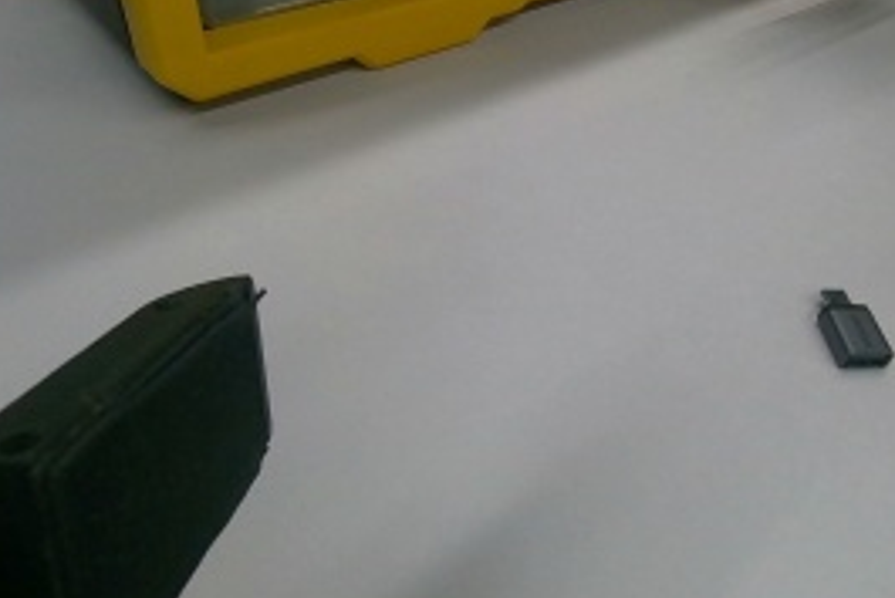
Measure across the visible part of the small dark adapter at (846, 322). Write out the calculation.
Real size ≈ 2.5 cm
Edge pixels: (831, 291), (869, 367)
Size in pixels = sqrt((869 - 831)^2 + (367 - 291)^2) = 85 px
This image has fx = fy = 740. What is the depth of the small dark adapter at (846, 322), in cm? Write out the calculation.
Distance from the camera = focal length * real size / size in pixels = 740 * 2.5 / 85 = 21.8 cm
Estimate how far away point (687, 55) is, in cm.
32.6
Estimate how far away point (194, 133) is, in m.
0.242
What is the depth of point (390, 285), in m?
0.204
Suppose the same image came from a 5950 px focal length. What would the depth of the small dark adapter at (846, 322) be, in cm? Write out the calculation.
Distance from the camera = focal length * real size / size in pixels = 5950 * 2.5 / 85 = 175.0 cm
